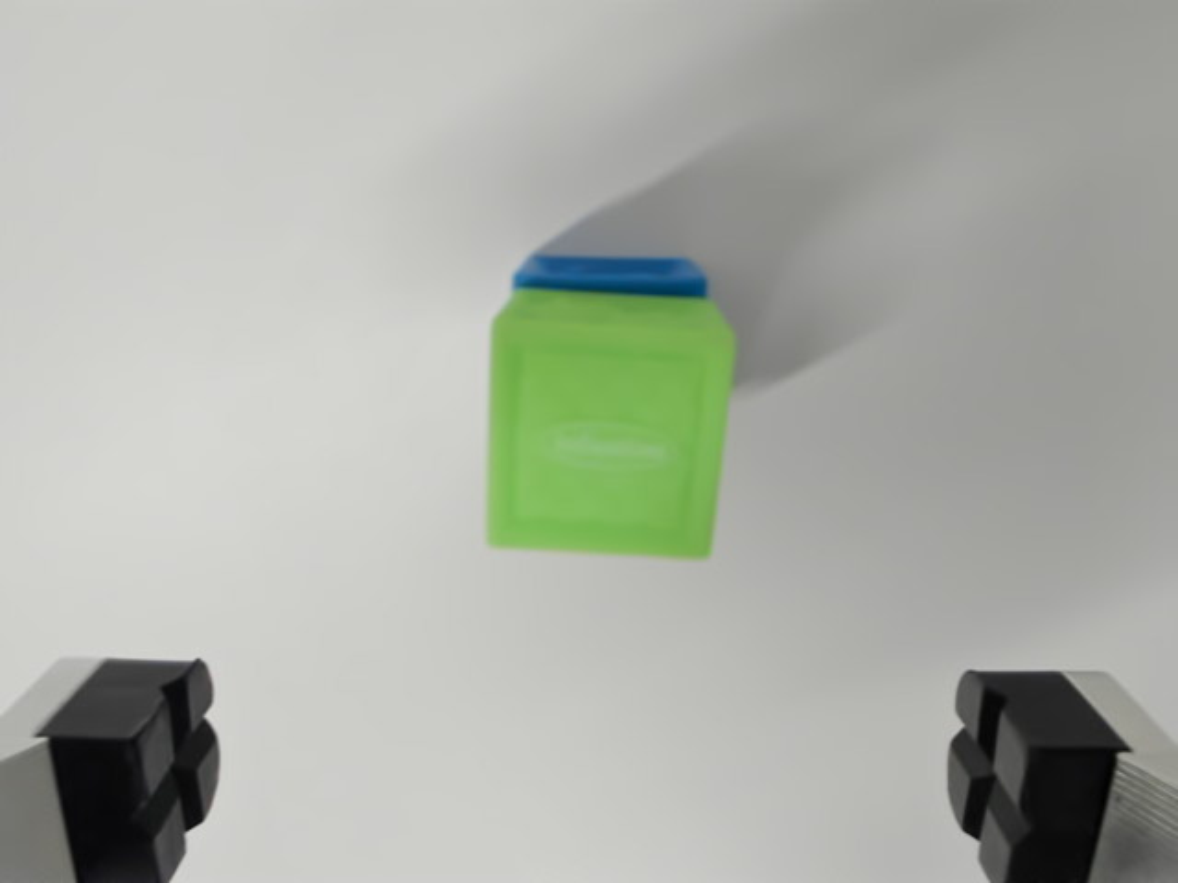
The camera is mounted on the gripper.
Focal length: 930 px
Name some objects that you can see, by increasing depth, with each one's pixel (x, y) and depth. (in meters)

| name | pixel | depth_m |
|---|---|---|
| green block | [610, 411] | 0.209 |
| blue block | [667, 276] | 0.255 |

